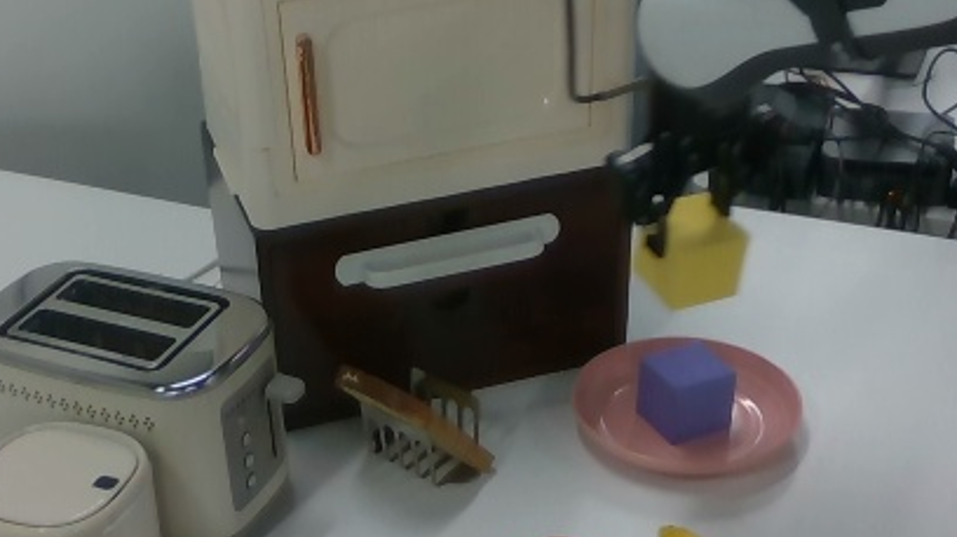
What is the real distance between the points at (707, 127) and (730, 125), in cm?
1.8
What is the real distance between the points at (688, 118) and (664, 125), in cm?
2.0
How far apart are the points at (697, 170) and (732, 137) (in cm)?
3.5
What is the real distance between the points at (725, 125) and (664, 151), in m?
0.05
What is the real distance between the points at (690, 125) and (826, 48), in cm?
24.5
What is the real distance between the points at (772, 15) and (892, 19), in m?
0.07
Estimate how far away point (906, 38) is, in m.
0.74
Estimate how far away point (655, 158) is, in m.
1.05
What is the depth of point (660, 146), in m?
1.05
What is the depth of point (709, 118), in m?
1.01
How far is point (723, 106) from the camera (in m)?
1.01
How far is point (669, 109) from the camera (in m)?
1.02
